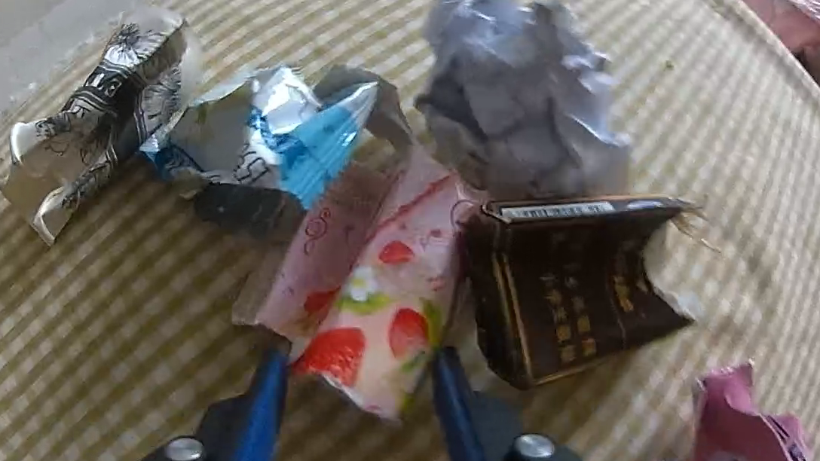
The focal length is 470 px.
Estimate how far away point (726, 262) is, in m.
0.156
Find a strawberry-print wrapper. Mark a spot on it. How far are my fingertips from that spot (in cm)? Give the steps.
Where the fingertips would meet: pixel (361, 366), depth: about 13.1 cm
Strawberry-print wrapper: pixel (373, 291), depth: about 11.5 cm
Ahead = object depth - fingertip depth = 11.5 - 13.1 = -1.6 cm
Right of the fingertips: about 0.3 cm
Down from the fingertips: about -2.3 cm
Total distance = sqrt(ahead^2 + right^2 + down^2) = sqrt((-1.6)^2 + 0.3^2 + (-2.3)^2) = 2.8 cm
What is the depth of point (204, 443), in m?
0.080
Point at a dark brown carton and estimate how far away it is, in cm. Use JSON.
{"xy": [576, 284], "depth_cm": 12.2}
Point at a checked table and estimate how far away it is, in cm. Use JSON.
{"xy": [139, 299], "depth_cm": 14.9}
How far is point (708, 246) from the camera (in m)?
0.159
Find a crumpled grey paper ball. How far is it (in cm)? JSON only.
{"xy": [516, 111], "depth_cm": 12.8}
